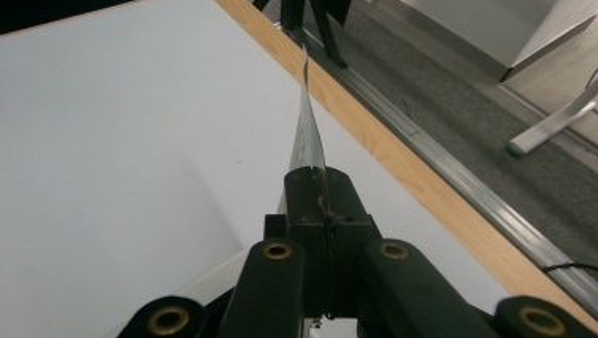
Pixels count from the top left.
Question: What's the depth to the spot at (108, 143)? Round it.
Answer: ~0.37 m.

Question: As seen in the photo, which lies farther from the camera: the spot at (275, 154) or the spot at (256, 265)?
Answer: The spot at (275, 154).

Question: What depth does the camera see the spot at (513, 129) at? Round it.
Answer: ~1.41 m.

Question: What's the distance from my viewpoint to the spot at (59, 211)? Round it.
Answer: ~0.32 m.

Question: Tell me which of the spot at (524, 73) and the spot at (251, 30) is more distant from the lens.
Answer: The spot at (524, 73).

